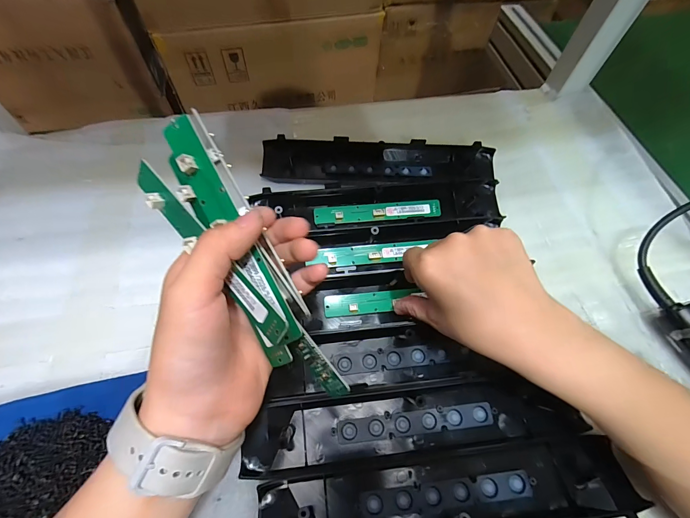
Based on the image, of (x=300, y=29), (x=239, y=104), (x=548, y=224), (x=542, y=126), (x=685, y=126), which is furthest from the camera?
(x=685, y=126)

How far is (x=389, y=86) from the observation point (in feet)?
3.363

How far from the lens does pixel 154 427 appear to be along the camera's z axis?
0.148 metres

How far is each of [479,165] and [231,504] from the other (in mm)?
412

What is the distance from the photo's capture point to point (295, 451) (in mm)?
262

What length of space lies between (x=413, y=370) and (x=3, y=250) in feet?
1.344

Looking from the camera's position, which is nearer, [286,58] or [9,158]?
[9,158]

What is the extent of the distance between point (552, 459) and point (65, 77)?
1.366 m

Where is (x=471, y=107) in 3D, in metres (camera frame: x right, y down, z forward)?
(0.178, -0.212, 0.469)

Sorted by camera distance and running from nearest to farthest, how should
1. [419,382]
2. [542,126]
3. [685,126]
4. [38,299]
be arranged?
[419,382], [38,299], [542,126], [685,126]

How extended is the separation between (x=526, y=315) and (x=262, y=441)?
21.6cm

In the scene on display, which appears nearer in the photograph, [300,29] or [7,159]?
[7,159]

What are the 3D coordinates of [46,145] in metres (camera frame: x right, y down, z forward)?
(-0.358, -0.136, 0.402)

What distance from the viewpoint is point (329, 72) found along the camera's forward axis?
0.924m

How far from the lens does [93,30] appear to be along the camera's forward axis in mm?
837

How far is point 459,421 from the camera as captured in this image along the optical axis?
0.274 meters

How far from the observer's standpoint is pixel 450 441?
0.881ft

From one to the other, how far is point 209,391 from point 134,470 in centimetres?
4.2

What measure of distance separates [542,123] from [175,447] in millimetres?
530

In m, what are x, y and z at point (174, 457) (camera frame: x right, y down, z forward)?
(-0.075, 0.086, 0.146)

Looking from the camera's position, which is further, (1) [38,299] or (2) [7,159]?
(2) [7,159]

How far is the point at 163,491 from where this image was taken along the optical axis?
5.73 inches

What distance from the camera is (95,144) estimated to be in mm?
415
